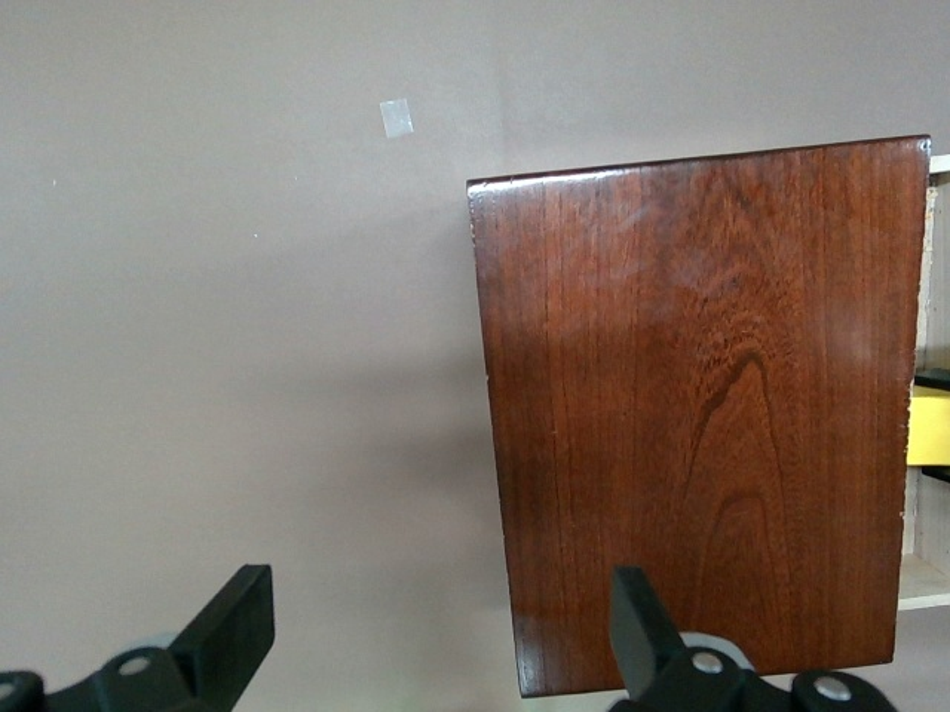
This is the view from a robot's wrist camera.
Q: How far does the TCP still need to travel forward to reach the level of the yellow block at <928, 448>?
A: 22.6 cm along the approach axis.
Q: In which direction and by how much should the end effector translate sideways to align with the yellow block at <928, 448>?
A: My estimate is 31.7 cm right.
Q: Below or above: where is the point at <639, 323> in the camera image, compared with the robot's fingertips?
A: In the camera image, the point at <639, 323> is above the robot's fingertips.
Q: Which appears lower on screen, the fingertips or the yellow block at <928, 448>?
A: In the picture, the fingertips appear lower than the yellow block at <928, 448>.
